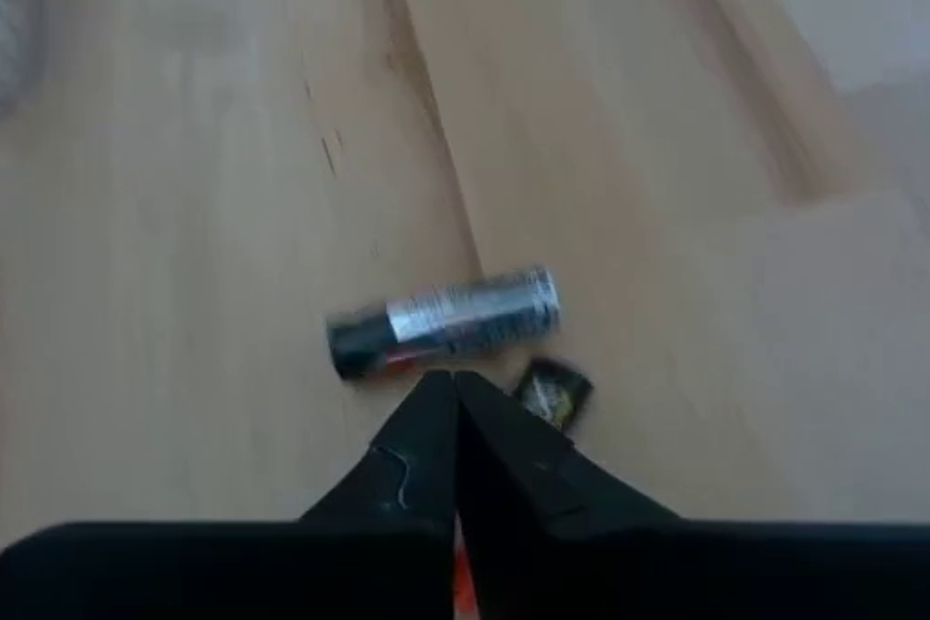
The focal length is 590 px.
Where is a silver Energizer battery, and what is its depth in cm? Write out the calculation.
Position in the image: (462, 320)
Endpoints: (330, 350), (556, 299)
Size in the image = √((556 - 330)² + (350 - 299)²) = 232 px
Actual size ≈ 4.8 cm
Distance = focal length · actual size / size in the image = 590 · 4.8 / 232 = 12.2 cm
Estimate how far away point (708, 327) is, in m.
0.12
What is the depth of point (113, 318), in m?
0.15
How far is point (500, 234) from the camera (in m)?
0.14
